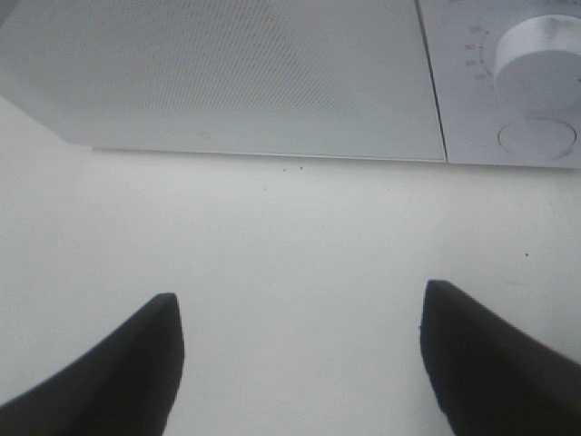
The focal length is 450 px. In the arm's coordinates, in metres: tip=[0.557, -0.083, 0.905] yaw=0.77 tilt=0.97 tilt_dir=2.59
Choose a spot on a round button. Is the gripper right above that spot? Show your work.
Round button: pixel (537, 138)
Going straight down, the gripper lands at: (378, 402)
Gap right in the picture ≈ 0.098 m
Gap up in the picture ≈ 0.107 m
Picture right, in the arm's axes = (cos(yaw), sin(yaw)) = (cos(0.77), sin(0.77)) = (0.718, 0.696)
Picture up, in the arm's axes = (-sin(yaw), cos(yaw)) = (-0.696, 0.718)
Move = gap right × picture right + gap up × picture up = 0.098 × (0.718, 0.696) + 0.107 × (-0.696, 0.718) = (-0.004, 0.145) m
Goal = tip + move = (0.557, -0.083) + (-0.004, 0.145) = (0.553, 0.062) m
Length of the move = √((-0.004)² + 0.145²) = 0.145 m
Lined up (within 0.02 m)? 0.145 ≥ 0.02, so no
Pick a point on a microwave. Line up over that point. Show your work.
Microwave: pixel (226, 74)
Going straight down, the gripper lands at: (378, 402)
Gap right in the picture ≈ -0.050 m
Gap up in the picture ≈ 0.153 m
Picture right, in the arm's axes = (cos(yaw), sin(yaw)) = (cos(0.77), sin(0.77)) = (0.718, 0.696)
Picture up, in the arm's axes = (-sin(yaw), cos(yaw)) = (-0.696, 0.718)
Move = gap right × picture right + gap up × picture up = -0.050 × (0.718, 0.696) + 0.153 × (-0.696, 0.718) = (-0.142, 0.075) m
Goal = tip + move = (0.557, -0.083) + (-0.142, 0.075) = (0.415, -0.008) m
Length of the move = √((-0.142)² + 0.075²) = 0.161 m
Lined up before moving (within 0.02 m)? 0.161 ≥ 0.02, so no
